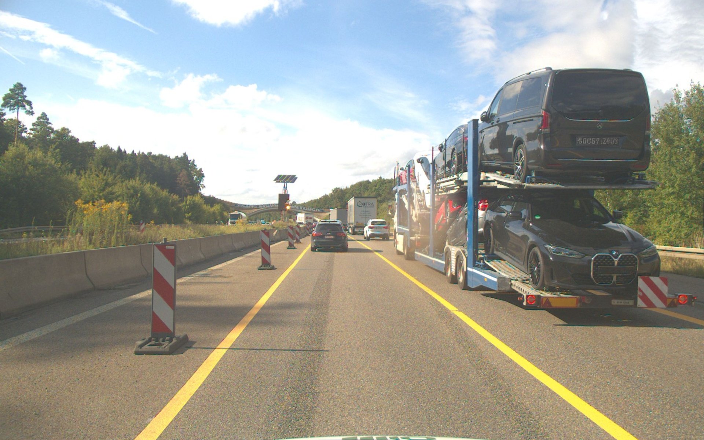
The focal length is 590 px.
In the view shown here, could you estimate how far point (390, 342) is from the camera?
24.3 feet

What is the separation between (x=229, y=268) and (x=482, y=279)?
9.65 meters

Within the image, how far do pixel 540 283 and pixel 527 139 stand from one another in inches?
94.5

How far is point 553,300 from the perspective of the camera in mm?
8274

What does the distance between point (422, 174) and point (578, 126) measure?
12.6 m

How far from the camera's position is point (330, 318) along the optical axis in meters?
9.24

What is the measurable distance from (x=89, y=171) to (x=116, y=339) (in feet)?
235

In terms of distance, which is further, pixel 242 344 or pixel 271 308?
pixel 271 308

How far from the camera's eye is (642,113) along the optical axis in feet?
29.1

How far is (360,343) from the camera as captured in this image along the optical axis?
293 inches

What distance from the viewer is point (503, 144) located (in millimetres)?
11573

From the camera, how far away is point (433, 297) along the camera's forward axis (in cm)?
1178

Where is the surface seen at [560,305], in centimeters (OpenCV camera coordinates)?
(287, 121, 841)

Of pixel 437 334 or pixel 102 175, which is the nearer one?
pixel 437 334

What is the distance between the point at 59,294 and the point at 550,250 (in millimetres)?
8693

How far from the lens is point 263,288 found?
13363 mm

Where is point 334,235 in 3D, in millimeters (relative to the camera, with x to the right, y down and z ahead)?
(-1136, 882, 28560)

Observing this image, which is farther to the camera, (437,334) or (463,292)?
(463,292)

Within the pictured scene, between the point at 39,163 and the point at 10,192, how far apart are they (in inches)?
130

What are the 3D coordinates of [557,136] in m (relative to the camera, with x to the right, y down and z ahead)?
(3.00, -1.14, 8.90)

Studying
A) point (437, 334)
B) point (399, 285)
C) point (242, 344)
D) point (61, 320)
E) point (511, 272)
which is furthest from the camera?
point (399, 285)

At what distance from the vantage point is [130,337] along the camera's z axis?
22.9 ft

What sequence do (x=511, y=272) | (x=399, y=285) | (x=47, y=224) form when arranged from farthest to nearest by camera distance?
(x=47, y=224) > (x=399, y=285) > (x=511, y=272)
